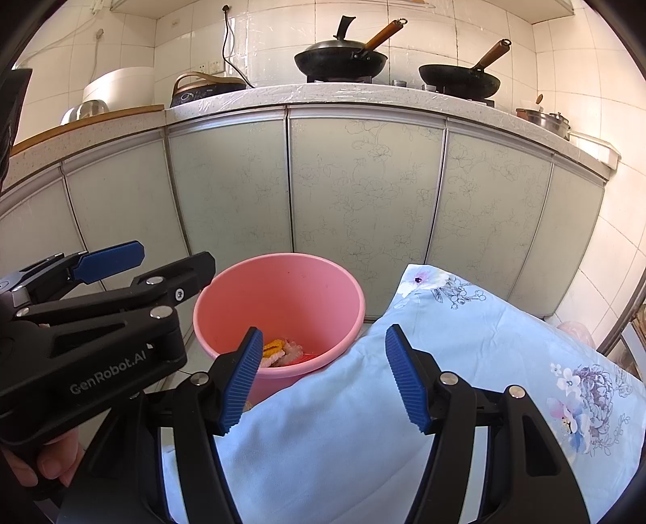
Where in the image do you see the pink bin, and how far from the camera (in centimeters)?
[226, 294], 35.9 centimeters

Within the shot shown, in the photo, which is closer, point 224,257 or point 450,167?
point 450,167

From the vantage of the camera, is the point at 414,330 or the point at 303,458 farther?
the point at 414,330

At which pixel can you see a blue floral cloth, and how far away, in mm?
(464,363), 232 mm

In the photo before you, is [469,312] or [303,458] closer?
[303,458]

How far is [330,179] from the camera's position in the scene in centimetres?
60.4

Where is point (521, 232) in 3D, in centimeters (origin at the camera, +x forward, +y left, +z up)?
(60.0, -62.6, 10.9)

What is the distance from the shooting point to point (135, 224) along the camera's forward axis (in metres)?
0.502

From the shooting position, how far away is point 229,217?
27.19 inches

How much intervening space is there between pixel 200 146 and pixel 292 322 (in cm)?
53.2

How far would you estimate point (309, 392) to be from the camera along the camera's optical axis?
0.209 m

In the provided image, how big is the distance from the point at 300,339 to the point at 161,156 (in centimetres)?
63.1

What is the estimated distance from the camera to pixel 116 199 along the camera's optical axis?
0.424 meters

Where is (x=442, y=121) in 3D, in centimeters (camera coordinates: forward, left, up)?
(47.8, -28.8, 35.4)

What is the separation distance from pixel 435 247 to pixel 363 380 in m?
0.559

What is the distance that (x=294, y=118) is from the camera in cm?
52.1

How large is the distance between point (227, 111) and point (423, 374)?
676 mm

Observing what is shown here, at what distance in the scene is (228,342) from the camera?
367mm

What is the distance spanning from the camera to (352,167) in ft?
1.901
